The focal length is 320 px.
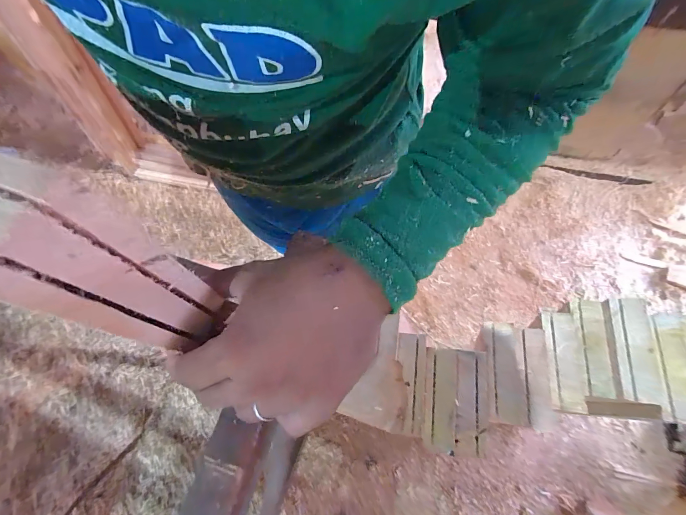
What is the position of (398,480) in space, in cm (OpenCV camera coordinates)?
(17.7, 70.9, 100.9)

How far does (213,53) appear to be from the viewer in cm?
18.5

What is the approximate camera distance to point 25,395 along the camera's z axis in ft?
3.484

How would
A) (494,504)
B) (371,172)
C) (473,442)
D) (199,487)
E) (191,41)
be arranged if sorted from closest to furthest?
(191,41) → (199,487) → (371,172) → (473,442) → (494,504)

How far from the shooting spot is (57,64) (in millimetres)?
1119

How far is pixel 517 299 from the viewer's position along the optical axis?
1.211 m

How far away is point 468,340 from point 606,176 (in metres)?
0.821

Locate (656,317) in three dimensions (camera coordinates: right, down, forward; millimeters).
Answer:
(474, 91, 481)

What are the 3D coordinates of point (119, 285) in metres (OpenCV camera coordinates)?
(-0.105, 0.013, 0.149)

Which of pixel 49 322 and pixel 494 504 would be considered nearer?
pixel 494 504

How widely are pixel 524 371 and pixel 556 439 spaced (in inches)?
32.36

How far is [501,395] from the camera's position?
49.6cm

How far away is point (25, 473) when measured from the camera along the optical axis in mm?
988

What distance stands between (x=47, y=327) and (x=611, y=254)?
7.260 ft

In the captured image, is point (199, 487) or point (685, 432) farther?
point (685, 432)

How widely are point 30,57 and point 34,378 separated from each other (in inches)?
43.60

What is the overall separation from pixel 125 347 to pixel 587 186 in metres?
1.872

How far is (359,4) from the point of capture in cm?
13.3

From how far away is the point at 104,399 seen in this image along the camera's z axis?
1.081m

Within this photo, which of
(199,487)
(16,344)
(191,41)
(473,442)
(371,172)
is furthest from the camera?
(16,344)

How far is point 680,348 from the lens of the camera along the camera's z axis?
18.71 inches

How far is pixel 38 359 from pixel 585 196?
2.185 m
